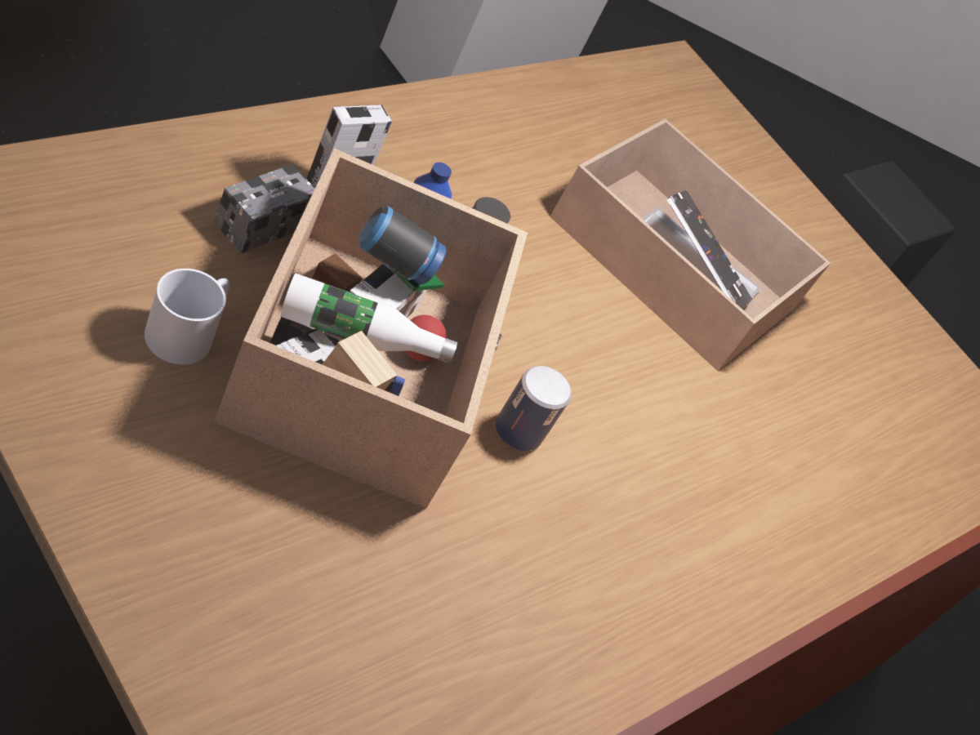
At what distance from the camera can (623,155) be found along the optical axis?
7.578 ft

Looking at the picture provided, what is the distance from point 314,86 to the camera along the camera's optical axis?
3306 millimetres

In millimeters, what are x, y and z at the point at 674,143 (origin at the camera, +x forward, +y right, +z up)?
(2362, 321, 389)

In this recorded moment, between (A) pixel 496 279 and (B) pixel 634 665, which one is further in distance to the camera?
(A) pixel 496 279

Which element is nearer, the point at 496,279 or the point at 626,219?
the point at 496,279

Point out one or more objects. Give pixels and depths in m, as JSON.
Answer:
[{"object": "bottle", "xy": [358, 318], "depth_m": 1.770}, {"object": "mug", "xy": [189, 302], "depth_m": 1.836}]

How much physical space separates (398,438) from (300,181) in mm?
488

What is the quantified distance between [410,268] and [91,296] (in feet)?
1.406

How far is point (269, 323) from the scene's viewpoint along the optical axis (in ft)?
6.233

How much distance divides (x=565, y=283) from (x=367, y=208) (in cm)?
37.8

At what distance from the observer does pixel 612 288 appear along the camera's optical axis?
7.272 feet

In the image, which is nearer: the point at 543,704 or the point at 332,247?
the point at 543,704

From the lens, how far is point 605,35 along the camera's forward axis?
12.870ft

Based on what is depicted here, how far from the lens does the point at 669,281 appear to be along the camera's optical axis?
7.120 ft

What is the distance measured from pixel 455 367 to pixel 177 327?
1.384ft

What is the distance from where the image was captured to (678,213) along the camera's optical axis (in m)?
2.160

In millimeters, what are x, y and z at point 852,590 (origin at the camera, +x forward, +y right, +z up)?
(1992, 530, -326)

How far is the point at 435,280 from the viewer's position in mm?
1939
